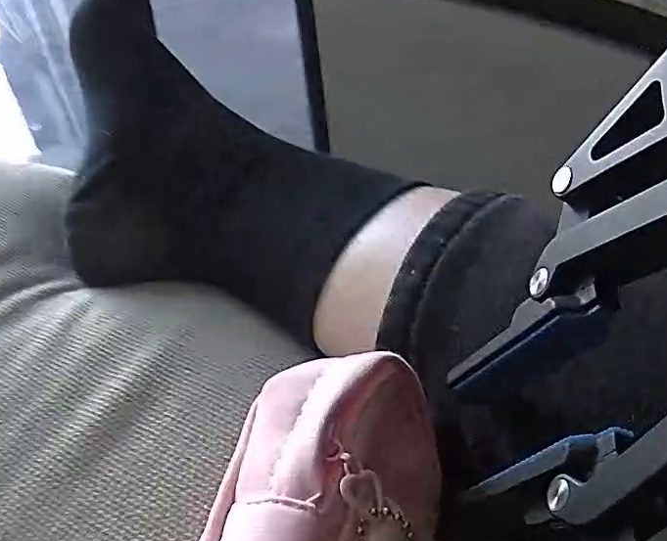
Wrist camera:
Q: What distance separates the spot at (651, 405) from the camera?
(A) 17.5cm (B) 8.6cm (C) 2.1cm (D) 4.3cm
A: A
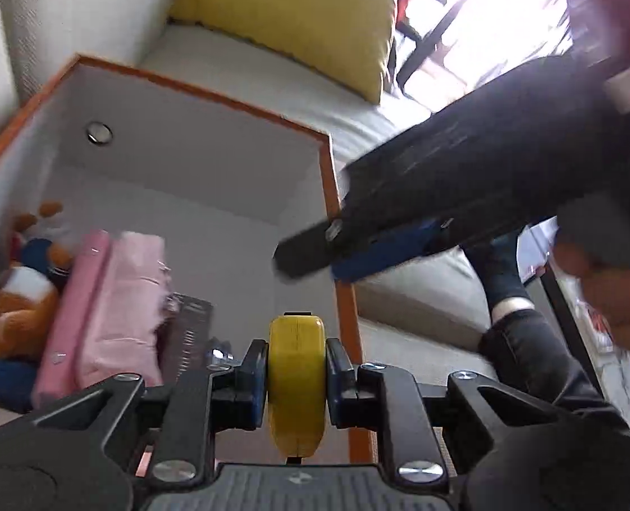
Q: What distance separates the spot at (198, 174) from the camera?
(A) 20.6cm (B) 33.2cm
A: B
